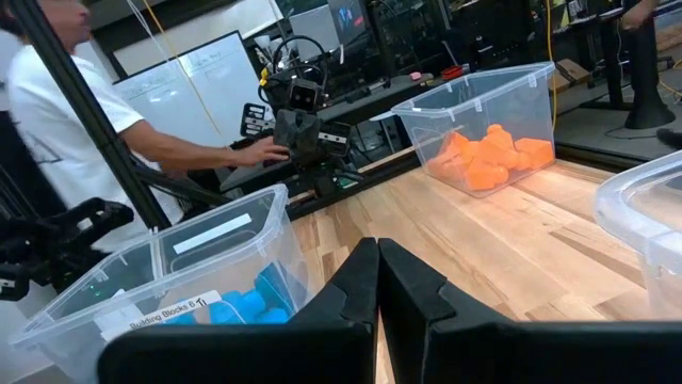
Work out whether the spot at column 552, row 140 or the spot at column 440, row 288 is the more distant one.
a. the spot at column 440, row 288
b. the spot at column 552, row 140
b
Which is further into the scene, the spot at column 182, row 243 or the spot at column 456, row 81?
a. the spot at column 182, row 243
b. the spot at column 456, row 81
b
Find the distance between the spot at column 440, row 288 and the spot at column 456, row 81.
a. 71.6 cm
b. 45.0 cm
a
